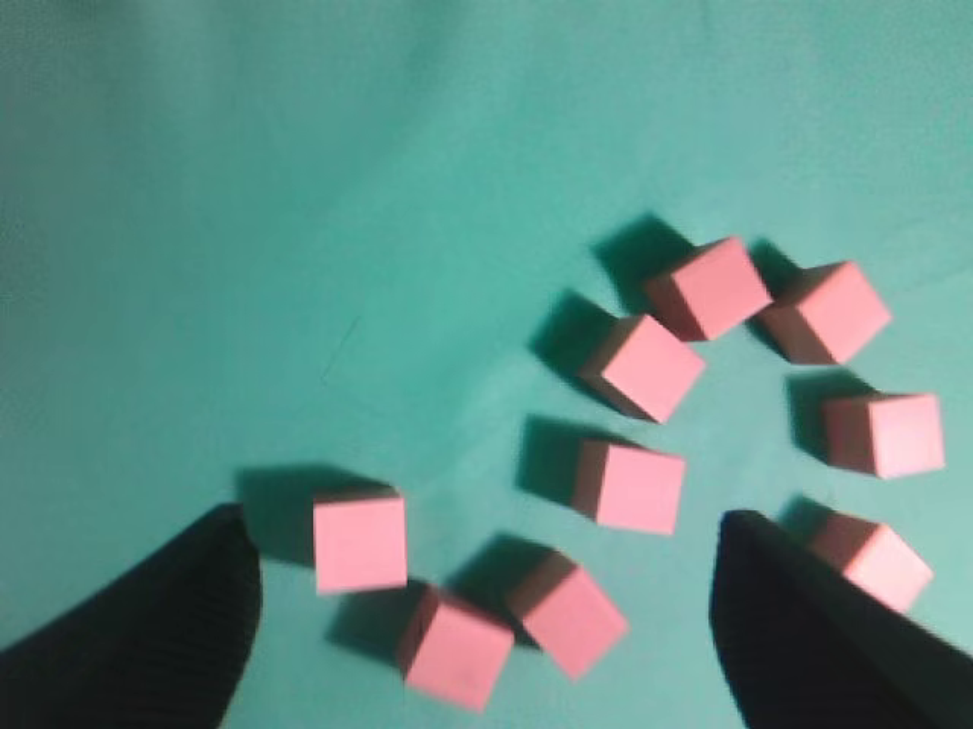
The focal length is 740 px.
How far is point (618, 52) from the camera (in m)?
0.311
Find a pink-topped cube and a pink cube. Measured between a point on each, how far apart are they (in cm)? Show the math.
Pink-topped cube: at (453, 649), depth ≈ 25.8 cm
Pink cube: at (715, 289), depth ≈ 28.3 cm
Gap across the image ≈ 15.9 cm
Depth gap = 28.3 - 25.8 = 2.5 cm
Distance = √(gap across the image² + depth gap²) = √(15.9² + 2.5²) = 16.1 cm
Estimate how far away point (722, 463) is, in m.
0.315
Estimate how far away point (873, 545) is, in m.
0.299
